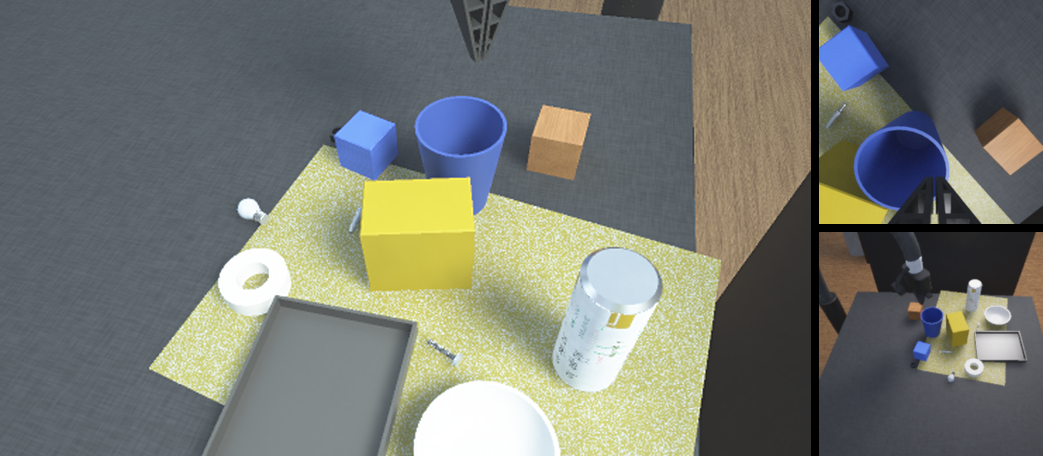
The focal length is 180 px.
Prompt: Let me know the depth of the cube located at (1008,140). Use m. Answer in JSON.
Response: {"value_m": 0.204}

Prompt: If I'm looking through this camera, how far away is the cup located at (900,159), in m? Answer in JSON.
Response: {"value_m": 0.234}

Prompt: From where this photo was taken, how far away is the block located at (832,192), in m? Answer in JSON.
Response: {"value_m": 0.184}

Prompt: Distance of the nut located at (837,10) from camera < 0.3m? Answer in JSON.
Response: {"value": true}

